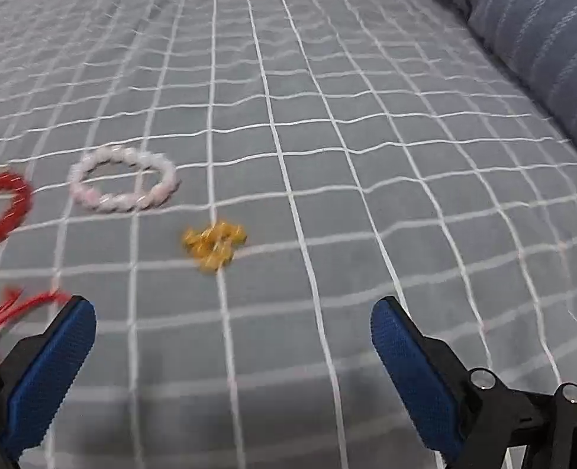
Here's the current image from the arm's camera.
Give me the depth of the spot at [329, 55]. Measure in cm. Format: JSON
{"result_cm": 34.9}
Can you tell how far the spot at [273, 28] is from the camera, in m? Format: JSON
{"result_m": 0.384}
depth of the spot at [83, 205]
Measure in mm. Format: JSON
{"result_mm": 212}
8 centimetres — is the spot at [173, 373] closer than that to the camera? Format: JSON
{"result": false}
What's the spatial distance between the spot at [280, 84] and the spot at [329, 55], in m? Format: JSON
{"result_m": 0.083}
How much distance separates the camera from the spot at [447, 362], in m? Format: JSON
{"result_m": 0.083}
